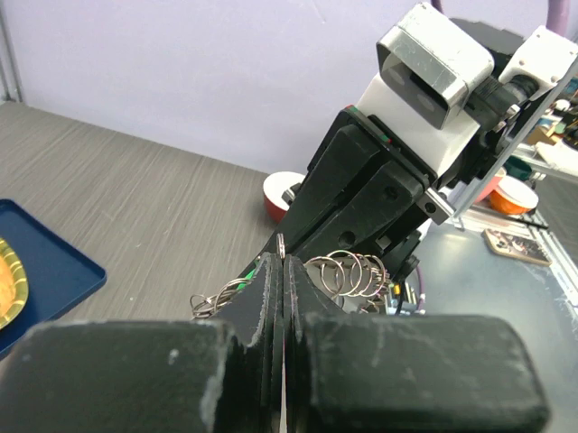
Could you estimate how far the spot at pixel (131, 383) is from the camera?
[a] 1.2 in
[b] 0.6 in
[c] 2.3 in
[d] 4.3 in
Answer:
a
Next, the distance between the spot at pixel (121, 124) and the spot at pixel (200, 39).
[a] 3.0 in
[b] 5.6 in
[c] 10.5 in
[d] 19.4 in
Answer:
c
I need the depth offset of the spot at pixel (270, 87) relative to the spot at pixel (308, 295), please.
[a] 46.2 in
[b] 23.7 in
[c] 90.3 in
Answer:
b
